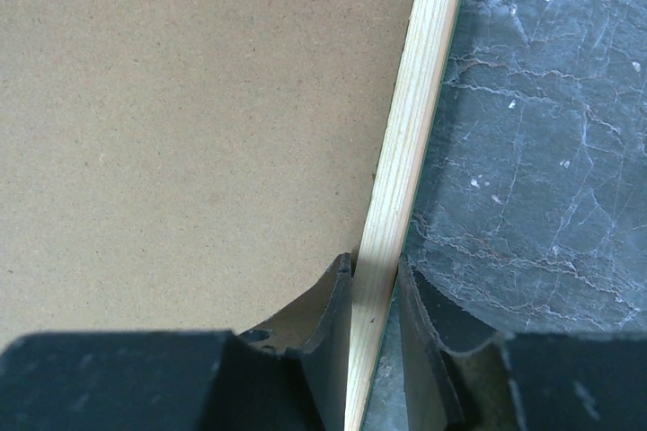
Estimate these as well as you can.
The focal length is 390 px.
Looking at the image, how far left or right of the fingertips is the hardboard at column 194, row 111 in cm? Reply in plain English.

Just about 7.5 cm left.

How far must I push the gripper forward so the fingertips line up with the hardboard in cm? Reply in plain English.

Around 5.3 cm forward.

